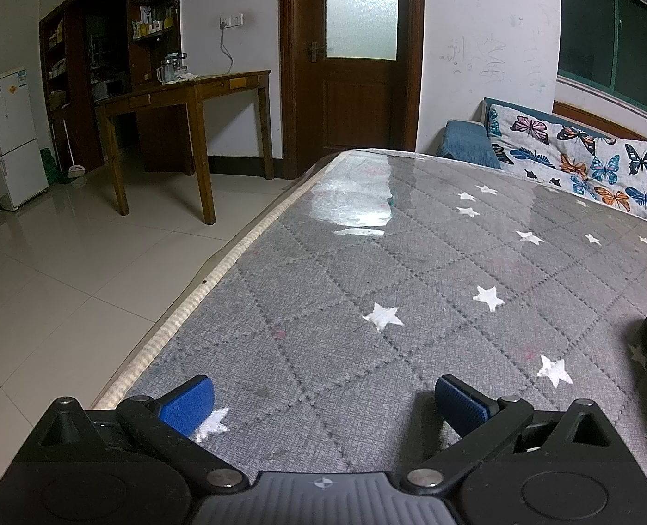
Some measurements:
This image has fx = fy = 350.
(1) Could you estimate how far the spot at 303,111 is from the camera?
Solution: The spot at 303,111 sits about 212.3 cm away.
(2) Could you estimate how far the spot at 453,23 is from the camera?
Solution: The spot at 453,23 sits about 146.2 cm away.
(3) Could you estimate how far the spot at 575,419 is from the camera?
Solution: The spot at 575,419 sits about 6.6 cm away.
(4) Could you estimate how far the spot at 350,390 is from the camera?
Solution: The spot at 350,390 sits about 15.8 cm away.
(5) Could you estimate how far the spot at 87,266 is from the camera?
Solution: The spot at 87,266 sits about 149.4 cm away.
